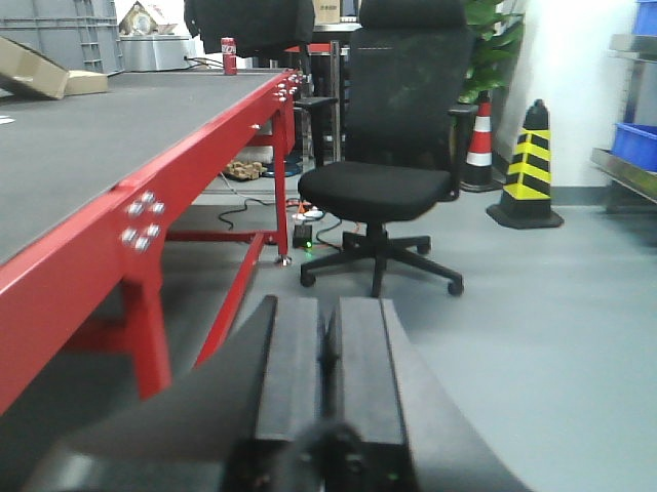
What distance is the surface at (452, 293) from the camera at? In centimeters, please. Estimated at 191.5 cm.
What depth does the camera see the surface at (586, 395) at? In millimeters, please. Its depth is about 1373 mm.
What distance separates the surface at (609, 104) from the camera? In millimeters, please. About 2511 mm.
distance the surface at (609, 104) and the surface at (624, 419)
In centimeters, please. That's roughly 177.2 cm.
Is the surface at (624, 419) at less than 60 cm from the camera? No
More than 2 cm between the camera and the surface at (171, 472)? Yes
